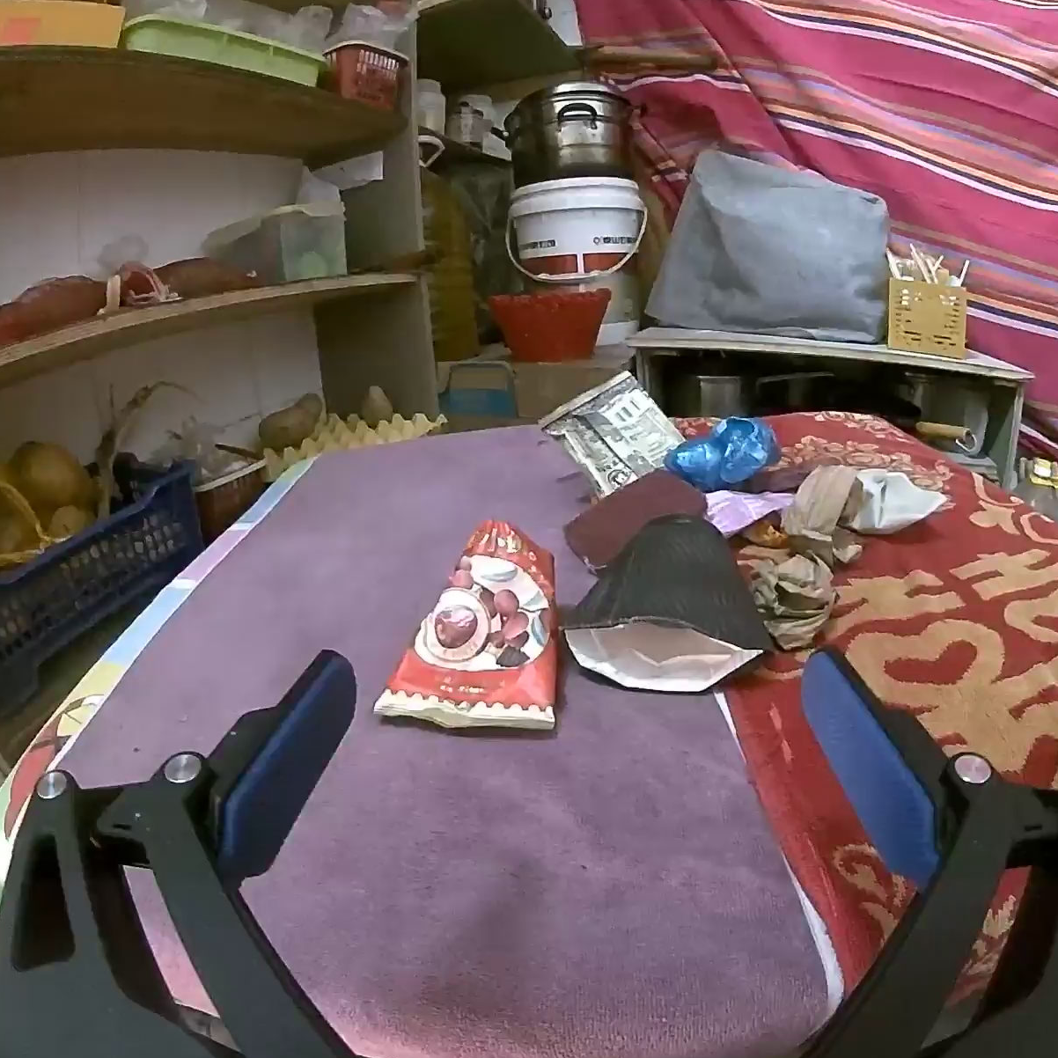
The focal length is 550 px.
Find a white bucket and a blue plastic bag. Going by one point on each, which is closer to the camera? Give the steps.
White bucket: at (576, 234), depth ≈ 102.3 cm
Blue plastic bag: at (722, 454), depth ≈ 34.8 cm
Compare the depths: 34.8 < 102.3
Closer to the camera: blue plastic bag
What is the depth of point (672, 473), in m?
0.362
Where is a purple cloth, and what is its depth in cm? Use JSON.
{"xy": [488, 824], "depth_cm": 16.5}
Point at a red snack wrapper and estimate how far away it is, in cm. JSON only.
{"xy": [480, 630], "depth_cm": 23.5}
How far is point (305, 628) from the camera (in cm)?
27.9
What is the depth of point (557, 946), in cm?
12.0
